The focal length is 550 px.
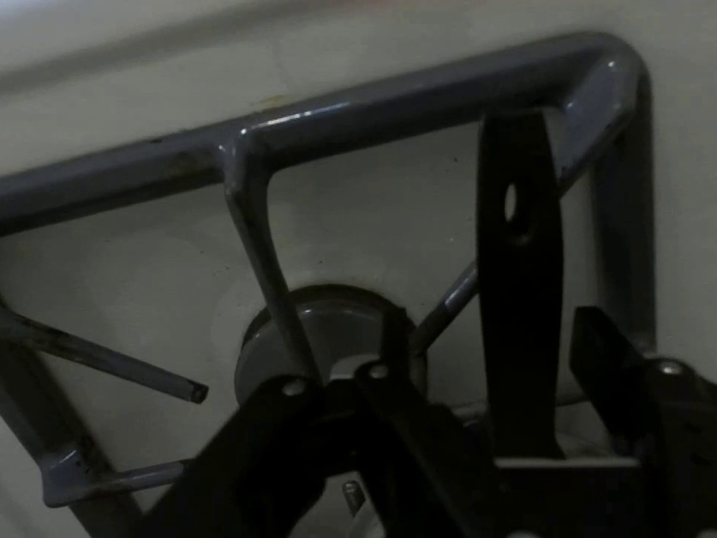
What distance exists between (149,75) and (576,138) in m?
0.138

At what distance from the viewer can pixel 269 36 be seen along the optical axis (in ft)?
0.575

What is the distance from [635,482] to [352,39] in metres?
0.147

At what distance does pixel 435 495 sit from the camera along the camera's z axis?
0.081m

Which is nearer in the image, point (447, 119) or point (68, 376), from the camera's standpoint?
point (447, 119)

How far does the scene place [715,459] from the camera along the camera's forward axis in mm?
84

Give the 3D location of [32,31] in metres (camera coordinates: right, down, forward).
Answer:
(-0.099, -0.073, 0.175)

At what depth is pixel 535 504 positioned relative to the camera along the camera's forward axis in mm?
76

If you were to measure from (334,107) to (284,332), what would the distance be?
79mm

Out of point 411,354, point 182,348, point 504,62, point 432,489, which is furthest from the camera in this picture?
point 182,348

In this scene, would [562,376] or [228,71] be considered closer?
[228,71]

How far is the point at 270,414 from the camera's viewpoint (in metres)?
0.109

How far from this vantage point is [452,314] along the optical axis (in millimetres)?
195

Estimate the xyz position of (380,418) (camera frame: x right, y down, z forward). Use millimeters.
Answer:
(4, 29, 104)

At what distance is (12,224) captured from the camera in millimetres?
211

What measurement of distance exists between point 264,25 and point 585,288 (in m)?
0.156

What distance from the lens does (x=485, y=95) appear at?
17.6 centimetres

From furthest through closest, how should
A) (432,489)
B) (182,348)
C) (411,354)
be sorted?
(182,348) > (411,354) > (432,489)

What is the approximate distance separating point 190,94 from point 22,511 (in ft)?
0.712

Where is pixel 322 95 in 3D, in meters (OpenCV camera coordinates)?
(-0.012, -0.057, 0.182)

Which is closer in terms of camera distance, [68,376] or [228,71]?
[228,71]

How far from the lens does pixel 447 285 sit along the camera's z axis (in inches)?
8.94

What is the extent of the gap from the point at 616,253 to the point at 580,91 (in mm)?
67
